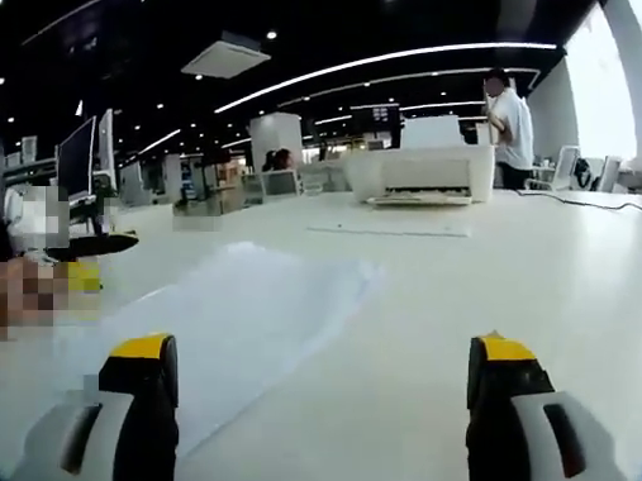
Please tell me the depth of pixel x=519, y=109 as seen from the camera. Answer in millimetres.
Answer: ~1640 mm
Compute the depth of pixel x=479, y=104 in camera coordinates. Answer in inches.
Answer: ~182.8 in
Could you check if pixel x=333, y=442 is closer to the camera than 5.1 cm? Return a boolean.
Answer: false
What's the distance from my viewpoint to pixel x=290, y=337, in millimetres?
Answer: ~185 mm
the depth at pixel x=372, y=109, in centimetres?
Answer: ~291.5 cm
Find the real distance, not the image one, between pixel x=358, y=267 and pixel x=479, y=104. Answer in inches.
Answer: ~250.3 in
